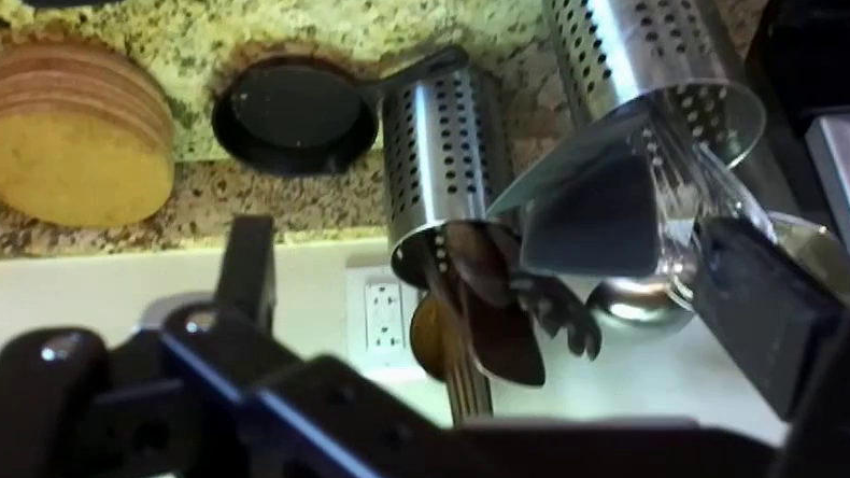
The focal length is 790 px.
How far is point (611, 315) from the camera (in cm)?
58.8
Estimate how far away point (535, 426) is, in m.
0.097
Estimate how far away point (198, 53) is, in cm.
71.8
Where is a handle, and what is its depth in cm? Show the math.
Location: (447, 59)
Endpoints: (364, 96), (466, 52)
Apparent size = sqrt((466 - 364)^2 + (96 - 52)^2) = 111 px
Physical size ≈ 10.4 cm
Depth = focal length * physical size / apparent size = 790 * 10.4 / 111 = 74.0 cm
